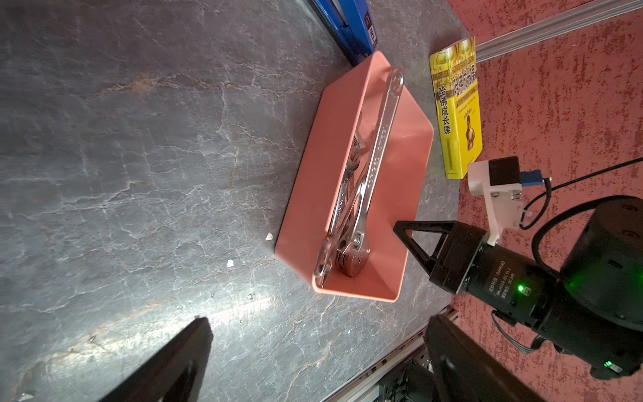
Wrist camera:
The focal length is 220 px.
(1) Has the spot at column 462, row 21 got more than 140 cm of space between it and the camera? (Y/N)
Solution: N
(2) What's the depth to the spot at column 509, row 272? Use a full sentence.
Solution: The estimated depth of the spot at column 509, row 272 from the camera is 21.1 cm.
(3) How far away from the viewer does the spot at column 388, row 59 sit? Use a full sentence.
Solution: The camera sees the spot at column 388, row 59 at a depth of 39.0 cm.
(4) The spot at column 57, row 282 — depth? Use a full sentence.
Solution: Measured from the camera, the spot at column 57, row 282 is 15.5 cm away.
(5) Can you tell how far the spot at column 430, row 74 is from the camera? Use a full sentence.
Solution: From the lens, the spot at column 430, row 74 is about 49.1 cm away.
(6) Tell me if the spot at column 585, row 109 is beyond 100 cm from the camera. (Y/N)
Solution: N
